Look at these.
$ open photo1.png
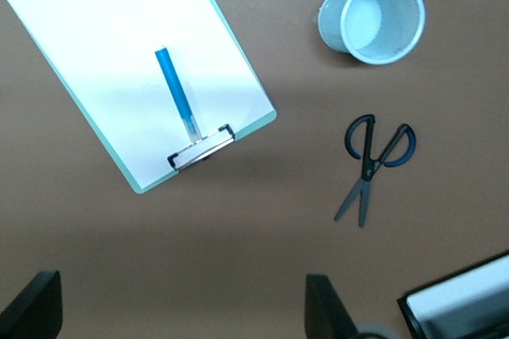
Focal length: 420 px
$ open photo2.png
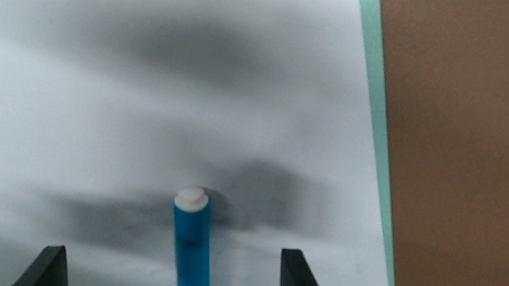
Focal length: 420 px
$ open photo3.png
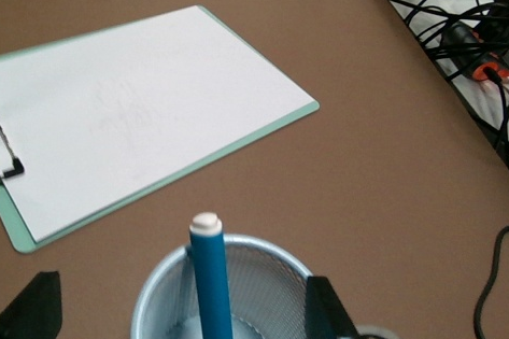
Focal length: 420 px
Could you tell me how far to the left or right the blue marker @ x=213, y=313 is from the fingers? Best guess: 11 mm to the right.
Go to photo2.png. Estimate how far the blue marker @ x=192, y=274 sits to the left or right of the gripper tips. About 6 mm to the right.
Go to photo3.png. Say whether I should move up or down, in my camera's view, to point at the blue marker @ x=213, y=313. The gripper should go down.
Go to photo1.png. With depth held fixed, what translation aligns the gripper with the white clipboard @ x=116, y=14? Shift it 108 mm to the left and 165 mm up.
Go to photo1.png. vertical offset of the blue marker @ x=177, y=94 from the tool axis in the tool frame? Go 66 mm up.
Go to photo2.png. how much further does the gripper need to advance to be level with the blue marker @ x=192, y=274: Estimated 29 mm.
